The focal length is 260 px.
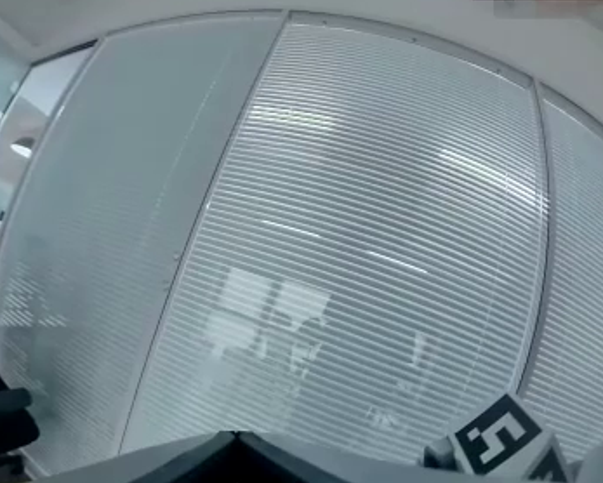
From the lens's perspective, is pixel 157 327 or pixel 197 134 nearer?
pixel 157 327

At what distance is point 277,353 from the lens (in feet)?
2.206

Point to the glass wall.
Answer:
[365,228]

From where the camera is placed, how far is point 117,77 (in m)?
1.096

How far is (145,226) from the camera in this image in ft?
2.660

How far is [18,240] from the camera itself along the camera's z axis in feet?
2.737

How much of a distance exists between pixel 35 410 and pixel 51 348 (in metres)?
0.333

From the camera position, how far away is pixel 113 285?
74.7 centimetres

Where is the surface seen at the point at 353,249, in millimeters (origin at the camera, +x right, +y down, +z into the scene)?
(147, 20, 766)

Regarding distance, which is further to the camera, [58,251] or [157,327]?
[58,251]

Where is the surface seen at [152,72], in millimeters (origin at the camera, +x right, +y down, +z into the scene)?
(-644, -856, 1071)

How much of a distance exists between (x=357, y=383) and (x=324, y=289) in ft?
0.885

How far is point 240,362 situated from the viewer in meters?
0.664

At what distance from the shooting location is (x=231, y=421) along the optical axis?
606 mm

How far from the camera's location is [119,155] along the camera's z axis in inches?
36.30

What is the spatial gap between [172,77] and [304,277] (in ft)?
3.476

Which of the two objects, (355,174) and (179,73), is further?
(179,73)

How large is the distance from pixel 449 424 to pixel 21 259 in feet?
5.920
